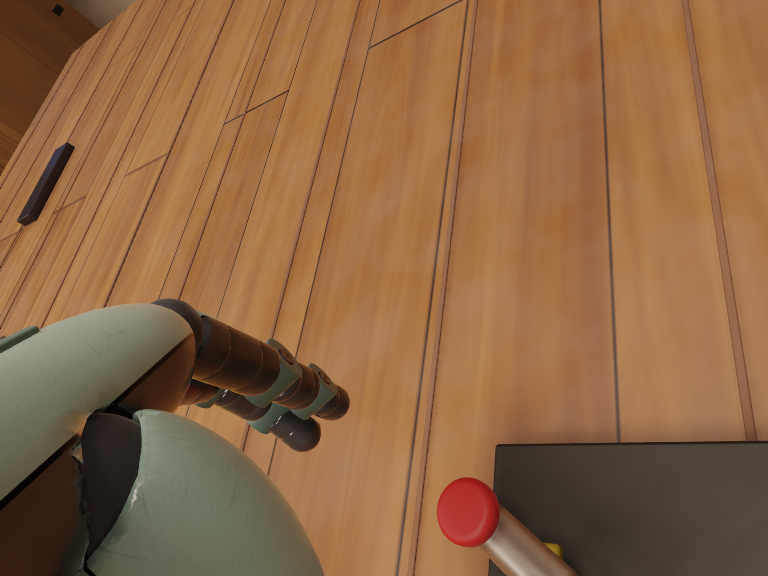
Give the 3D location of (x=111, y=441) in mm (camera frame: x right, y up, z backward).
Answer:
(-34, -19, -71)

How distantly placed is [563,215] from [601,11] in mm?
179

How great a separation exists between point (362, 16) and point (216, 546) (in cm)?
67.4

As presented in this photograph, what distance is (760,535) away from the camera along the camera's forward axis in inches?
8.52

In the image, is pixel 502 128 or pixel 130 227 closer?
pixel 502 128

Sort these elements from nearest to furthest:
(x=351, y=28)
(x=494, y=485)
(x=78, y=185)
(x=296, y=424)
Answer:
(x=296, y=424)
(x=494, y=485)
(x=351, y=28)
(x=78, y=185)

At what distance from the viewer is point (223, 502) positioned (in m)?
0.073

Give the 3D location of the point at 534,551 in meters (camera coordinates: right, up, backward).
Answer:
(0.060, -0.104, -0.226)

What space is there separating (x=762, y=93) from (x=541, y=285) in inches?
6.22

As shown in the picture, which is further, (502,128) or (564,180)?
(502,128)

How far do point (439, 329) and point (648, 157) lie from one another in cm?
16.3

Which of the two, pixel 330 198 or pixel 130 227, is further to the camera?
pixel 130 227

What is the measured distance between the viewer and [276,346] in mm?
152

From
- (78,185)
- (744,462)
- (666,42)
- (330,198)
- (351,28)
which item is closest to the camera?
(744,462)

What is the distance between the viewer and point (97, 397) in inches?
2.95

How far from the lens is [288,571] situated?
0.077 metres

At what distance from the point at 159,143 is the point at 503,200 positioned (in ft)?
2.127

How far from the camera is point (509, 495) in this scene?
0.920ft

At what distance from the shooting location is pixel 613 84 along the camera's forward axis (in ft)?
1.249

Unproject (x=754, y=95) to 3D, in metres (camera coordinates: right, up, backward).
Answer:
(0.205, 0.107, -0.316)

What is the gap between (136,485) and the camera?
0.069 meters

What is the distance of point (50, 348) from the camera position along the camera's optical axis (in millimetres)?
78

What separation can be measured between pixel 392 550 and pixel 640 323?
18.2 centimetres
